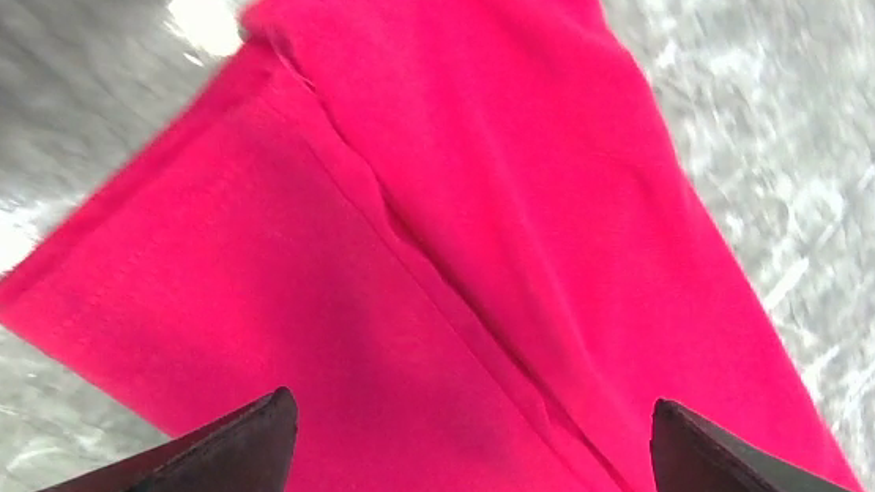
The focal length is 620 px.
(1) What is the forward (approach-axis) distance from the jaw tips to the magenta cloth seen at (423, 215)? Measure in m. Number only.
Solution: 0.084
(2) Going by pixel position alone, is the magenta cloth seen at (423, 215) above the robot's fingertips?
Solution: yes
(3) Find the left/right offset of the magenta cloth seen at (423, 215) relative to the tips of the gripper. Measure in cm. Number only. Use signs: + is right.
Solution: -2.0
